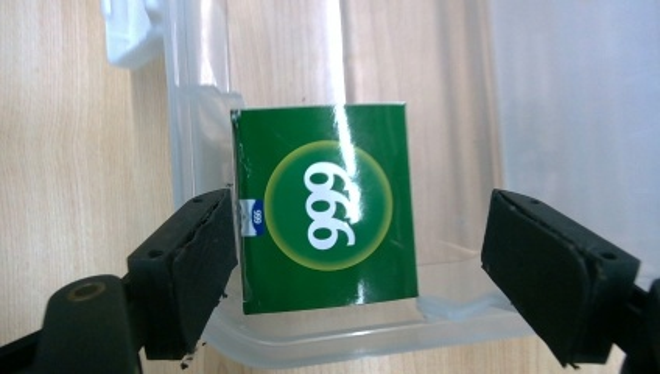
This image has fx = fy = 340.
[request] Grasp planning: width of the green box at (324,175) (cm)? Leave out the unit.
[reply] 7.1
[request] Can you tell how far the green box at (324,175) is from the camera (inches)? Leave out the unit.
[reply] 5.6
